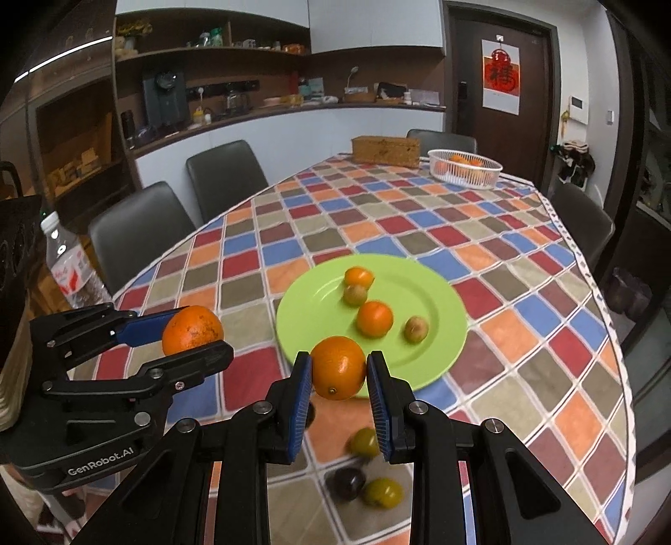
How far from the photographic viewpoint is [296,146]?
1.50 metres

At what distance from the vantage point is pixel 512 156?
167.4 centimetres

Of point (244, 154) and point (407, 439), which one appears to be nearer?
point (407, 439)

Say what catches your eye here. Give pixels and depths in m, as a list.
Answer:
- dark plum (346, 482): 0.153 m

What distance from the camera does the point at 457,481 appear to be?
45 mm

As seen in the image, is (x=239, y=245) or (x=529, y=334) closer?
(x=529, y=334)

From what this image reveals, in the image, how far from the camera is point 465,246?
423 millimetres

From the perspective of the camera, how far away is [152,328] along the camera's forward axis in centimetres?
13.0

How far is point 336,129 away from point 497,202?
1.67m

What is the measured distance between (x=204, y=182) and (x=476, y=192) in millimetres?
1032

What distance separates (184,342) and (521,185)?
1110mm

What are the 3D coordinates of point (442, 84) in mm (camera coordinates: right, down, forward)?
(805, -1607, 1431)

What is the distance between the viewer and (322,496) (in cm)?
15.9

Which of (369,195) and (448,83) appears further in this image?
(448,83)

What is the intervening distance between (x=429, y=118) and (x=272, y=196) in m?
1.52

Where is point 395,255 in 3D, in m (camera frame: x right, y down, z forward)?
(0.090, -0.054, 0.408)

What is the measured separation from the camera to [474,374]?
0.776 feet

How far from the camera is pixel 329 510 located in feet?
0.49
